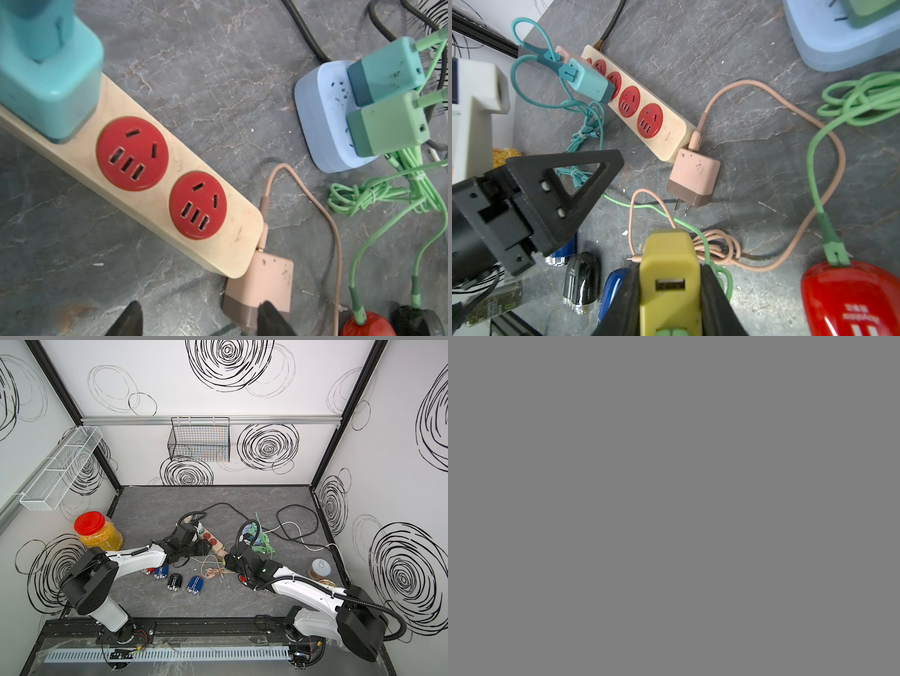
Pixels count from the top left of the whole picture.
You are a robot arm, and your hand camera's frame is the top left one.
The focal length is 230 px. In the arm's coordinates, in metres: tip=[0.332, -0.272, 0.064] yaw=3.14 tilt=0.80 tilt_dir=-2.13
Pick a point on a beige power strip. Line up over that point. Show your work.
Beige power strip: pixel (88, 155)
Where the gripper would land: (157, 279)
Offset right in the image ≈ -0.046 m
Offset up in the image ≈ 0.062 m
Image right, in the arm's axes = (cos(yaw), sin(yaw)) = (cos(3.14), sin(3.14)) = (-1.000, 0.002)
Image up, in the arm's axes = (-sin(yaw), cos(yaw)) = (-0.002, -1.000)
Move = offset right · image right + offset up · image up = -0.046 · (-1.000, 0.002) + 0.062 · (-0.002, -1.000) = (0.046, -0.062) m
Target = tip + move = (0.332, -0.272) + (0.046, -0.062) = (0.378, -0.334) m
Length of the move = √(0.046² + (-0.062)²) = 0.077 m
Lined up before the move (within 0.02 m)? 0.077 ≥ 0.02, so no
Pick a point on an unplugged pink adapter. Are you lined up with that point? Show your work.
Unplugged pink adapter: pixel (260, 283)
Where the gripper would land: (157, 279)
Offset right in the image ≈ 0.059 m
Offset up in the image ≈ -0.003 m
Image right, in the arm's axes = (cos(yaw), sin(yaw)) = (cos(3.14), sin(3.14)) = (-1.000, 0.002)
Image up, in the arm's axes = (-sin(yaw), cos(yaw)) = (-0.002, -1.000)
Move = offset right · image right + offset up · image up = 0.059 · (-1.000, 0.002) + (-0.003) · (-0.002, -1.000) = (-0.059, 0.003) m
Target = tip + move = (0.332, -0.272) + (-0.059, 0.003) = (0.273, -0.269) m
Length of the move = √((-0.059)² + 0.003²) = 0.059 m
Lined up (within 0.02 m)? 0.059 ≥ 0.02, so no
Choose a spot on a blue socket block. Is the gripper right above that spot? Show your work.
Blue socket block: pixel (323, 120)
Where the gripper would land: (157, 279)
Offset right in the image ≈ 0.141 m
Offset up in the image ≈ 0.118 m
Image right, in the arm's axes = (cos(yaw), sin(yaw)) = (cos(3.14), sin(3.14)) = (-1.000, 0.002)
Image up, in the arm's axes = (-sin(yaw), cos(yaw)) = (-0.002, -1.000)
Move = offset right · image right + offset up · image up = 0.141 · (-1.000, 0.002) + 0.118 · (-0.002, -1.000) = (-0.141, -0.118) m
Target = tip + move = (0.332, -0.272) + (-0.141, -0.118) = (0.191, -0.390) m
Length of the move = √((-0.141)² + (-0.118)²) = 0.184 m
Lined up (within 0.02 m)? 0.184 ≥ 0.02, so no
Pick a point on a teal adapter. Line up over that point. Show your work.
Teal adapter: pixel (46, 88)
Where the gripper would land: (157, 279)
Offset right in the image ≈ -0.059 m
Offset up in the image ≈ 0.065 m
Image right, in the arm's axes = (cos(yaw), sin(yaw)) = (cos(3.14), sin(3.14)) = (-1.000, 0.002)
Image up, in the arm's axes = (-sin(yaw), cos(yaw)) = (-0.002, -1.000)
Move = offset right · image right + offset up · image up = -0.059 · (-1.000, 0.002) + 0.065 · (-0.002, -1.000) = (0.059, -0.065) m
Target = tip + move = (0.332, -0.272) + (0.059, -0.065) = (0.391, -0.337) m
Length of the move = √(0.059² + (-0.065)²) = 0.088 m
Lined up before the move (within 0.02 m)? 0.088 ≥ 0.02, so no
